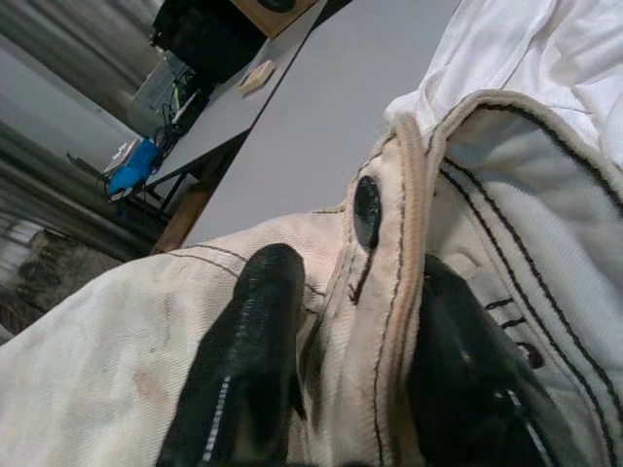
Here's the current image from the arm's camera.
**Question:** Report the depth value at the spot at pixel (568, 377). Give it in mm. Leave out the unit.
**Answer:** 78

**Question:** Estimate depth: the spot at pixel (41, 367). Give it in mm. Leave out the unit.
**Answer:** 116

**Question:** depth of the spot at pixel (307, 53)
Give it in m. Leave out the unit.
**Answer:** 0.640

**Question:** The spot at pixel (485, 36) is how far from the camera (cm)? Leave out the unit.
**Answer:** 24.8

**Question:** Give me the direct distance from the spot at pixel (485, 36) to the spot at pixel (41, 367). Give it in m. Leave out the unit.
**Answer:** 0.282

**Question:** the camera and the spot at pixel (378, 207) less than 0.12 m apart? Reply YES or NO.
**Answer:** YES

